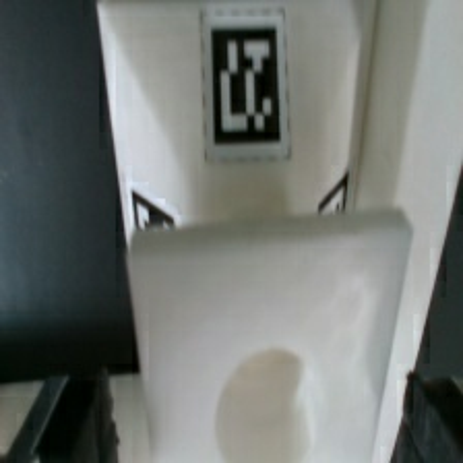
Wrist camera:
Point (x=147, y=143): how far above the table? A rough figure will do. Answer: Point (x=147, y=143) is 17 mm above the table.
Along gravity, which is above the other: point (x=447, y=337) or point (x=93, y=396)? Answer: The one that's higher is point (x=93, y=396).
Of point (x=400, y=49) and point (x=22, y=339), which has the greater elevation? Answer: Of point (x=400, y=49) and point (x=22, y=339), point (x=400, y=49) is higher.
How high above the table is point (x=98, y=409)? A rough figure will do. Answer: Relative to the table, the height of point (x=98, y=409) is 57 mm.
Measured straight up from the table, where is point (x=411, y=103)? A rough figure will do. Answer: Measured up from the table, point (x=411, y=103) is at 31 mm.
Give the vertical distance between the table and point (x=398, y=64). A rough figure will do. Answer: Point (x=398, y=64) is 23 mm above the table.
